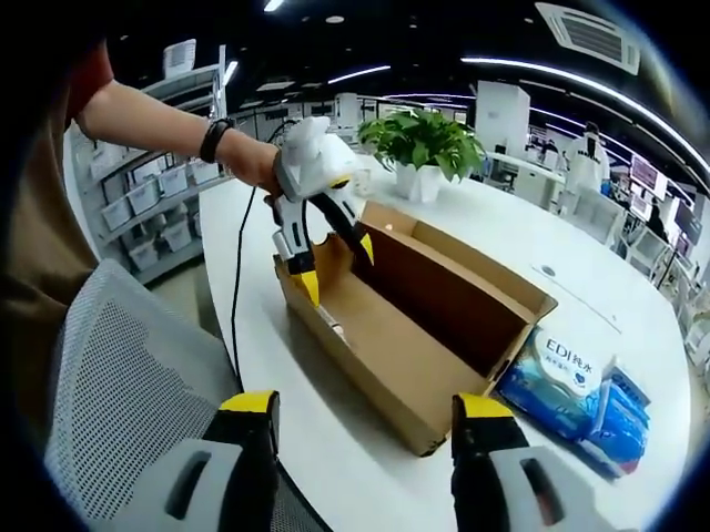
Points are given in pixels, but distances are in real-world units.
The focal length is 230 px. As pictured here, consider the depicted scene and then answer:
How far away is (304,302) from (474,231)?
1.589ft

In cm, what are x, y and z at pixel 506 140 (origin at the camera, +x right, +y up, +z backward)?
(294.1, 303.6, -350.5)

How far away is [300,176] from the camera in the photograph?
0.196 metres

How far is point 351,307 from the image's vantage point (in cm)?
33.9

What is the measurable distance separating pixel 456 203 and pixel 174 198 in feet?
7.025

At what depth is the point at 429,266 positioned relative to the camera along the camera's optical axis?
0.938 feet

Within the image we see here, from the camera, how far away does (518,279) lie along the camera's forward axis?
0.327m

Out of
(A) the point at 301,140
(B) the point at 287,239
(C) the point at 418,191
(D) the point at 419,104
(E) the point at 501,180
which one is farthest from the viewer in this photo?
(D) the point at 419,104

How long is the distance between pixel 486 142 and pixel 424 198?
4.876 m

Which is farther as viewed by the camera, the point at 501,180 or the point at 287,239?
the point at 501,180

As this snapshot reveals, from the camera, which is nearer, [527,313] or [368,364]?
[368,364]

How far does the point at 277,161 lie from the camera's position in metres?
0.196

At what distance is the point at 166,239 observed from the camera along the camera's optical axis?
5.280 feet

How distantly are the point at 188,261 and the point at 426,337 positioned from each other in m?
2.546

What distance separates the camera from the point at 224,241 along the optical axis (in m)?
0.530

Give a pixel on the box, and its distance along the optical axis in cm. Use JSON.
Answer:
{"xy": [416, 321], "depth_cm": 31.6}

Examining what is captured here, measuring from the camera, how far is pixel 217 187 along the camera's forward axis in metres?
1.074

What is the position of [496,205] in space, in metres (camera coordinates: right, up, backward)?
(0.487, 0.298, -0.734)

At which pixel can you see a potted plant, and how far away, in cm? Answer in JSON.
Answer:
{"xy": [422, 150], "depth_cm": 51.5}
